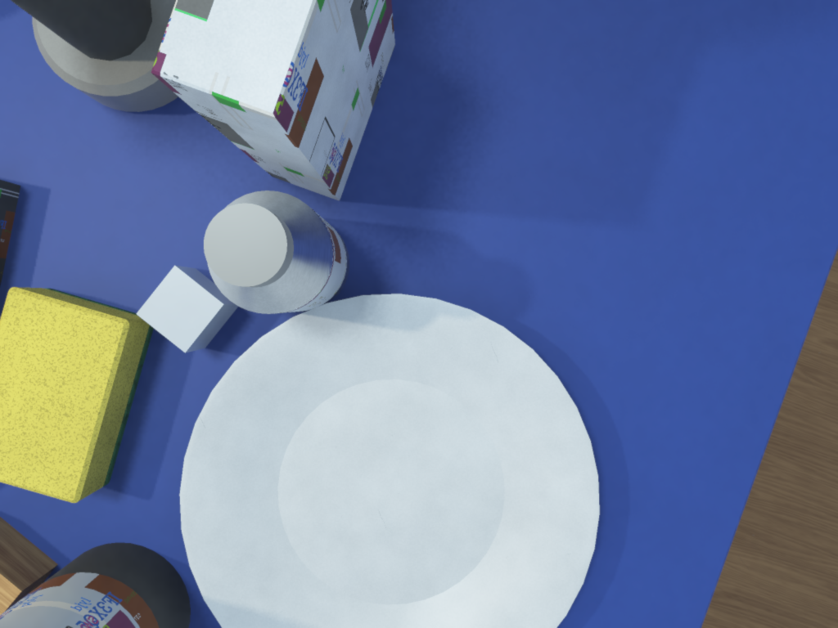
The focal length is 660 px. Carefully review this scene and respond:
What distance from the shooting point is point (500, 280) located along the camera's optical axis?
35.8cm

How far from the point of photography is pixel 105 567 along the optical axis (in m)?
0.328

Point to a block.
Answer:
(187, 309)

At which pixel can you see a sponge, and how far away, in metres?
[65,389], 0.323 metres

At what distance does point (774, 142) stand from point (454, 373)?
0.696ft

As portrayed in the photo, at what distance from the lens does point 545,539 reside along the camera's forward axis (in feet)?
1.139

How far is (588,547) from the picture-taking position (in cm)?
33.7

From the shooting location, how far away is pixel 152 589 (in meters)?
0.332

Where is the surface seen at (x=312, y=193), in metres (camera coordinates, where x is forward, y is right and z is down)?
(0.357, -0.057, -0.065)

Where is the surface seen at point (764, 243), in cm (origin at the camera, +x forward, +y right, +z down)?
(35.8, 18.6, -3.8)

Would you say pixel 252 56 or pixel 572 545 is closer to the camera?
pixel 252 56

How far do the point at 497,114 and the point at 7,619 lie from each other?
0.326 m

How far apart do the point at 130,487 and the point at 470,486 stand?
183 millimetres

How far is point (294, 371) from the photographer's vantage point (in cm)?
34.5

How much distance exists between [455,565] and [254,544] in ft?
0.352

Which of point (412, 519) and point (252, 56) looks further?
point (412, 519)

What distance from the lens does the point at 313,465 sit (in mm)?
356

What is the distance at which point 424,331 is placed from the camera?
34.2cm

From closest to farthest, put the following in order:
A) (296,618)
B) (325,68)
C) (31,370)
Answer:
(325,68) < (31,370) < (296,618)
